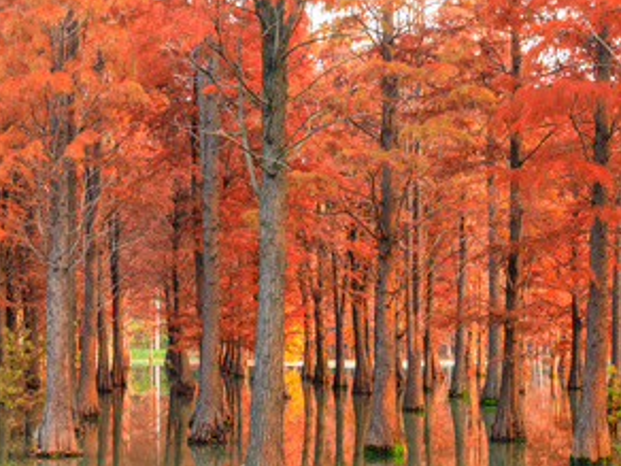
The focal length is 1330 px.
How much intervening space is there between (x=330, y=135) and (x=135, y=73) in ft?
10.8

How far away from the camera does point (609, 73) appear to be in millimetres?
19851

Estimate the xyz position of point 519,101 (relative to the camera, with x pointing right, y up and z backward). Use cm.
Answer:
(253, 160, -1623)

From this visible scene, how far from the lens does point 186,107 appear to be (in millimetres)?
25003

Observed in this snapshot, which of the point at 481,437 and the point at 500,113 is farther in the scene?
the point at 481,437

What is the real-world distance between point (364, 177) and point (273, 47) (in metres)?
9.49

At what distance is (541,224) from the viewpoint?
23068 millimetres

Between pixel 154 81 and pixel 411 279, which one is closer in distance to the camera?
pixel 154 81

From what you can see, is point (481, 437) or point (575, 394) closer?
point (481, 437)

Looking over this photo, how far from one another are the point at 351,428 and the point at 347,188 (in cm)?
787

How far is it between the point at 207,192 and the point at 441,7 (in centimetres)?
490

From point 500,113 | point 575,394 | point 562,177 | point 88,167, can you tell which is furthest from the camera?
point 575,394

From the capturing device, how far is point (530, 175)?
18102mm

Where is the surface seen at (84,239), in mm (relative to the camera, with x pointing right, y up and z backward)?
(-4103, -116, -24082)

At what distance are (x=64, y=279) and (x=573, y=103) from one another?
9.14m

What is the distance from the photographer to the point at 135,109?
23.6 meters

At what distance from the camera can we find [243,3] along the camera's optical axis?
17.1 meters

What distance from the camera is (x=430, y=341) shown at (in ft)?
138

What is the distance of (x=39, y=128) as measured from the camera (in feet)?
72.3

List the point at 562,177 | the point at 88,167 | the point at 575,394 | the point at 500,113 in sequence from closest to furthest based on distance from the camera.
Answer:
the point at 500,113
the point at 562,177
the point at 88,167
the point at 575,394

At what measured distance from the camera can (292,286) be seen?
37.5 m

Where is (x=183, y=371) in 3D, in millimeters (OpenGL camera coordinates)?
(-3647, -3981, -38301)

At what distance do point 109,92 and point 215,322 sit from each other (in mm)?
4236
